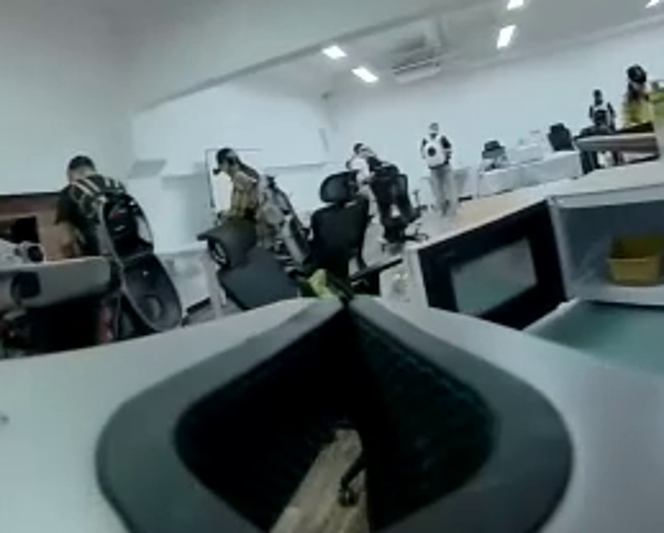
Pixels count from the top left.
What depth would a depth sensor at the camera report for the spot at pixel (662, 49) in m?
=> 4.53
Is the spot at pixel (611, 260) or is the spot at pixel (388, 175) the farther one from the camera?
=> spot at pixel (388, 175)
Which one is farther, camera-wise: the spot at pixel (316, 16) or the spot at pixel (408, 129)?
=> spot at pixel (408, 129)
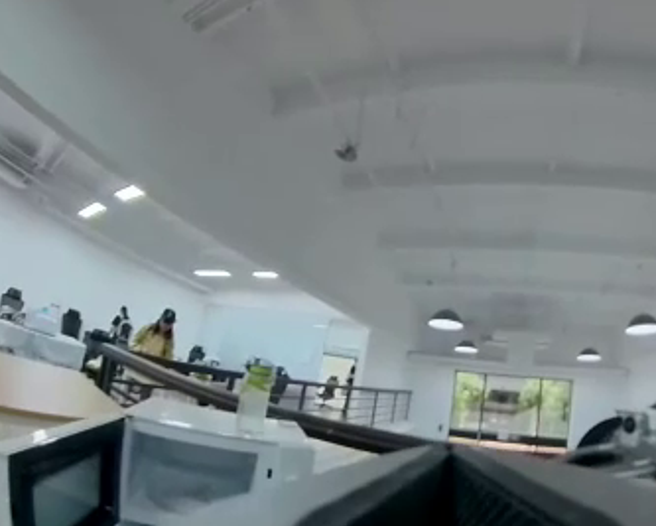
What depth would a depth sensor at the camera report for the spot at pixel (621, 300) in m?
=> 3.79
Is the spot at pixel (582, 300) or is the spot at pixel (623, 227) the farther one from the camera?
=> spot at pixel (582, 300)
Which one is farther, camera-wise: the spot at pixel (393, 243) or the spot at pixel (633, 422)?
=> spot at pixel (393, 243)
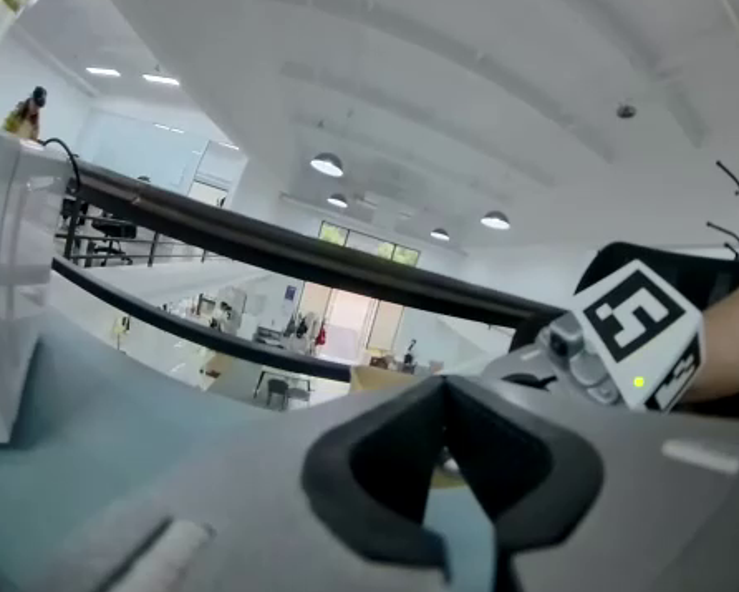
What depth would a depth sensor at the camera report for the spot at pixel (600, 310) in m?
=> 0.12
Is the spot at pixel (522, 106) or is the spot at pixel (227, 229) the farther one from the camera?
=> spot at pixel (522, 106)
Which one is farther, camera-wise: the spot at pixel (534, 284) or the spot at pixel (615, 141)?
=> spot at pixel (534, 284)
